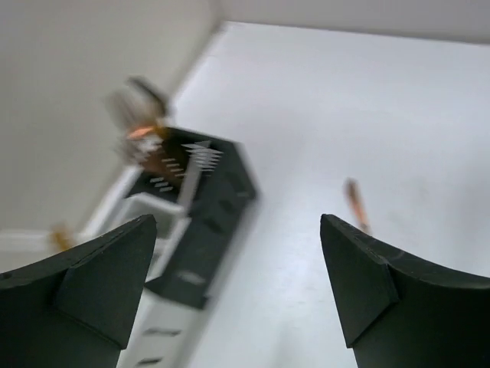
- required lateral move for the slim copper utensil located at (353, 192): Right.
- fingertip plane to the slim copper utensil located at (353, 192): 18.1 centimetres.
